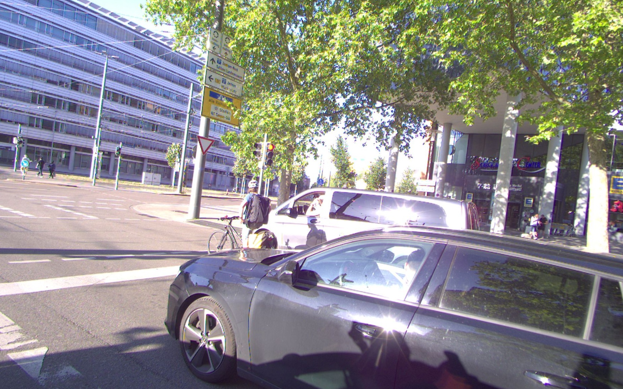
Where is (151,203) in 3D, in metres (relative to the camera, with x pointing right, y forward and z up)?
(-9.43, 20.58, -0.54)

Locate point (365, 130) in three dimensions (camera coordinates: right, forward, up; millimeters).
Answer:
(2799, 18177, 3163)

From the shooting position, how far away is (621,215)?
3558 cm

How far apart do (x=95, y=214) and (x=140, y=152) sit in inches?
2199

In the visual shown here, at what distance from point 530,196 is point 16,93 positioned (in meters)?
64.2

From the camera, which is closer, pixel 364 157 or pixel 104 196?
pixel 104 196

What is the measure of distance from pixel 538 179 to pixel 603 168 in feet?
70.5

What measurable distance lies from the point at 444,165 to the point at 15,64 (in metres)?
57.1

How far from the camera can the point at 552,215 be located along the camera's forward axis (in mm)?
27400

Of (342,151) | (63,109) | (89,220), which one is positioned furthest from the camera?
(63,109)

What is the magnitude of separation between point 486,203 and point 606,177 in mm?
28667

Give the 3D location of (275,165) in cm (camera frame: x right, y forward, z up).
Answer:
(-162, 1574, 125)

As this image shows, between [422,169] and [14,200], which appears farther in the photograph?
[422,169]

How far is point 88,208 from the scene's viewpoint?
14.0 metres

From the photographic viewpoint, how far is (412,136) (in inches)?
891

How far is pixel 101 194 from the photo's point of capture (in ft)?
72.0

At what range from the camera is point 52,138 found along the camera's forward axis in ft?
170

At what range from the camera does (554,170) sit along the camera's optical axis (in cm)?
2734

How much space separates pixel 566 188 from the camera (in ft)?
110

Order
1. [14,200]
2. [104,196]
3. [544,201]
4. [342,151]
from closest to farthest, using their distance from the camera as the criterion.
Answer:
1. [14,200]
2. [104,196]
3. [544,201]
4. [342,151]

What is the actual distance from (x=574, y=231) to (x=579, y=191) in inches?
140

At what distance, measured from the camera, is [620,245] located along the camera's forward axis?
29.1 m
